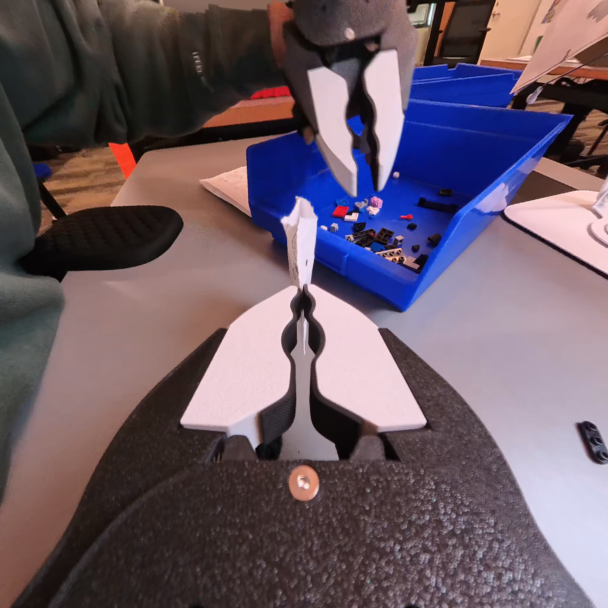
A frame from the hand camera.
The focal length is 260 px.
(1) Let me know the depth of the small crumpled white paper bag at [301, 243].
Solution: Somewhere near 0.131 m.
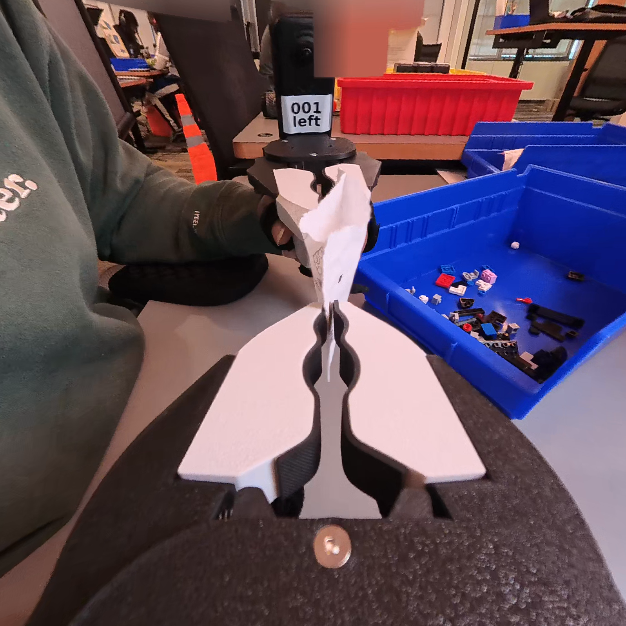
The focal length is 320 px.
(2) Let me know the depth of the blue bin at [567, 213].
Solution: Somewhere near 0.377 m.
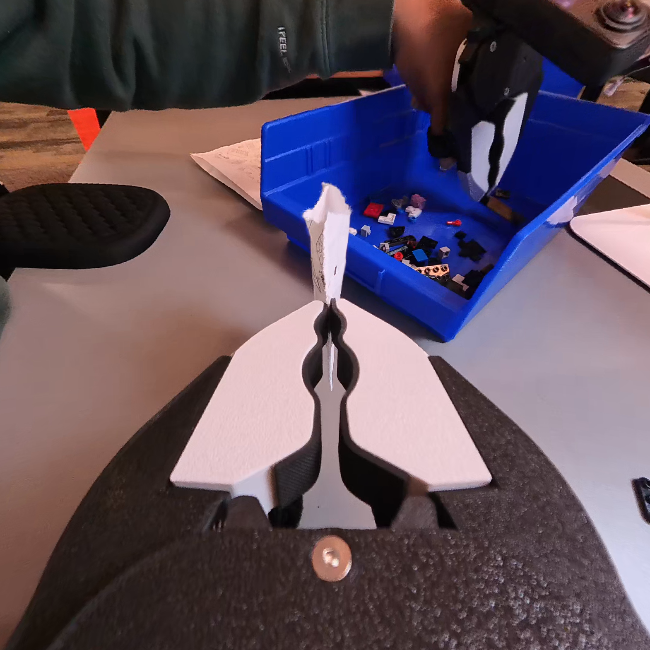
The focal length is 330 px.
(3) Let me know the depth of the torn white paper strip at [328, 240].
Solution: Somewhere near 0.128 m.
